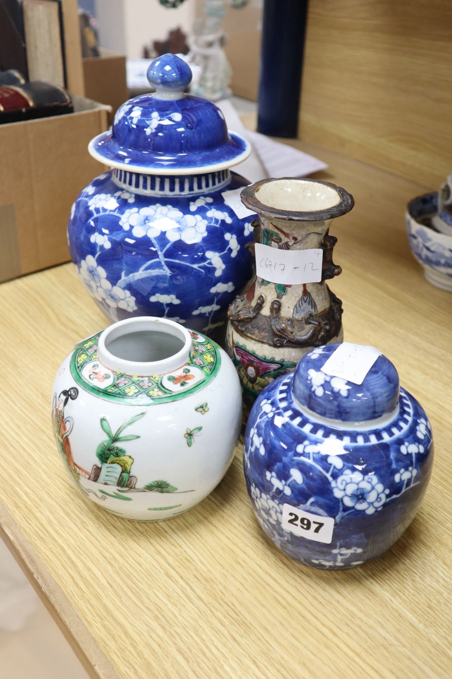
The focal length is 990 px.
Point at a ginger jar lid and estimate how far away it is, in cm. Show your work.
Location: (169, 129)
Opposite edges: (95, 137), (248, 144)
Size in pixels = √((248 − 95)² + (144 − 137)²) = 153 px
Physical size ≈ 12.5 cm
Distance from the camera = focal length × physical size ÷ size in pixels = 990 × 12.5 ÷ 153 = 80.9 cm
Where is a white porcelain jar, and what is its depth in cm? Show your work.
Location: (146, 416)
Opposite edges: (146, 520), (148, 316)
Size in pixels = √((148 − 146)² + (520 − 316)²) = 204 px
Physical size ≈ 14.6 cm
Distance from the camera = focal length × physical size ÷ size in pixels = 990 × 14.6 ÷ 204 = 70.9 cm
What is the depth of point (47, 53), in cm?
110.7
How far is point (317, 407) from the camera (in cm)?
67.1
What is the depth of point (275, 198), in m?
0.79
